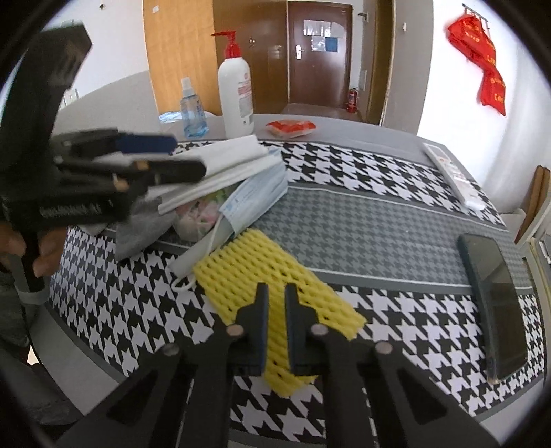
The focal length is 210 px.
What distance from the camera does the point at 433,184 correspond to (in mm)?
244

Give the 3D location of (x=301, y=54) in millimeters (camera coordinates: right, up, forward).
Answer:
(419, 2979, 2537)

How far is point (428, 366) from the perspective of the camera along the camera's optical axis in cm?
9.9

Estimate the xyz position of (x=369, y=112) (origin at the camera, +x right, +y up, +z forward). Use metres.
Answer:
(1.189, 1.542, 2.161)

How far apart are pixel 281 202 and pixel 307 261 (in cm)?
7.5

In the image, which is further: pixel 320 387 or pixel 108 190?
pixel 320 387

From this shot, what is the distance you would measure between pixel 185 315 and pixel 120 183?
103 millimetres

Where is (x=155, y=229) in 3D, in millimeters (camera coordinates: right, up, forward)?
(-107, 4, 166)

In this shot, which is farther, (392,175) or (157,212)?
(392,175)

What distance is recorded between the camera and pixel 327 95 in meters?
3.001

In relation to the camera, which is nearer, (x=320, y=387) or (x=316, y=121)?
(x=320, y=387)

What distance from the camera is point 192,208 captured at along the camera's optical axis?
181 mm

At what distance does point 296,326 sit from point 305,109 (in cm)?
358.7

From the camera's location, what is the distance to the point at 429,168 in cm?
27.7

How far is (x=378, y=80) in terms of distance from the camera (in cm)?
178.2

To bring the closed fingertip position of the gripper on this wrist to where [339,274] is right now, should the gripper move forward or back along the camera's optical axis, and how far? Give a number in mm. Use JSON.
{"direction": "forward", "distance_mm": 29}

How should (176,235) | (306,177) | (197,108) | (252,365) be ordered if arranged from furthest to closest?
(197,108) → (306,177) → (176,235) → (252,365)

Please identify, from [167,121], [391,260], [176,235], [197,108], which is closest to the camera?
[391,260]

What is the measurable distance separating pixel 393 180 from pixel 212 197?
0.227m

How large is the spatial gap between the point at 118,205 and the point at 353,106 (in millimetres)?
3739

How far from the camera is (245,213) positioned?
0.172 metres

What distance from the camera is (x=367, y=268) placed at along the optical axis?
0.160 m

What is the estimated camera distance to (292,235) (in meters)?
0.186

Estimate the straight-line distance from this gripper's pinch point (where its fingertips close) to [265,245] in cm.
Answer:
4.5

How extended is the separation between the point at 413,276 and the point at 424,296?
2.1 cm

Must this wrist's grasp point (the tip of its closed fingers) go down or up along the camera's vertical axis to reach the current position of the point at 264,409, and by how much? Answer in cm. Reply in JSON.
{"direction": "down", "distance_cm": 6.8}

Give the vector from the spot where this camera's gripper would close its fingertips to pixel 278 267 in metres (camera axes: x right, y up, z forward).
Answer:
(0.001, 0.013, 0.021)
